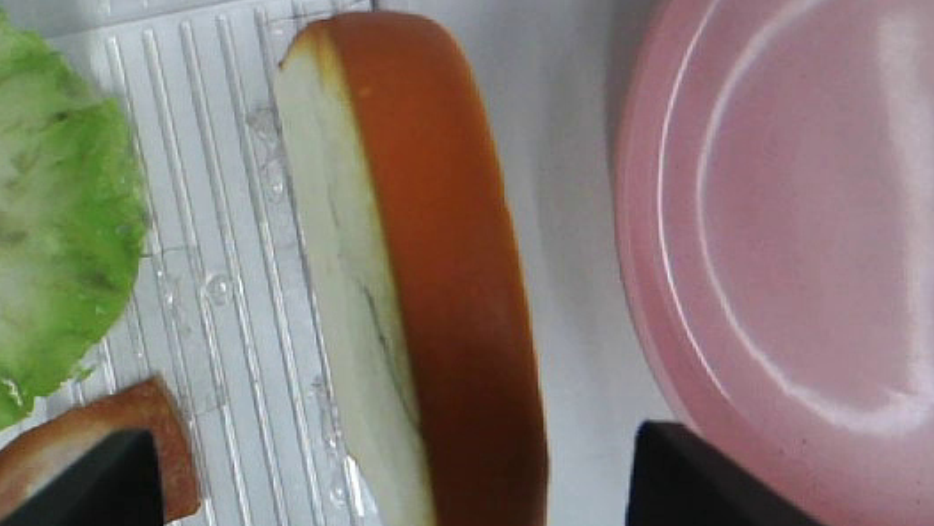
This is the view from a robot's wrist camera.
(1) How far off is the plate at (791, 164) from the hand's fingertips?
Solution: Around 16.5 centimetres.
